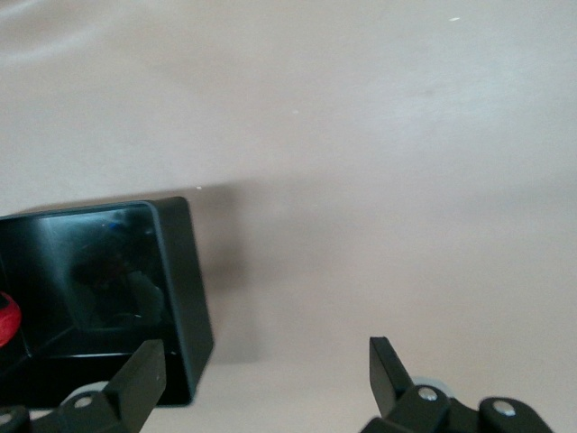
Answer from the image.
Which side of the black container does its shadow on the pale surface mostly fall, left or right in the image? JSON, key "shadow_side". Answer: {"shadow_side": "right"}
Relative to my gripper, is the box located at (184, 271) on the left or the right? Tell me briefly. Answer: Left, judging by the image.
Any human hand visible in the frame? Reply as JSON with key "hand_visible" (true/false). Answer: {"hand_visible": false}
How far away along the pointing direction is the box located at (184, 271) from the gripper fingertips? Tell me briefly. Answer: 0.246 m in the pointing direction.
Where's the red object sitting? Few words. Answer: inside the black box
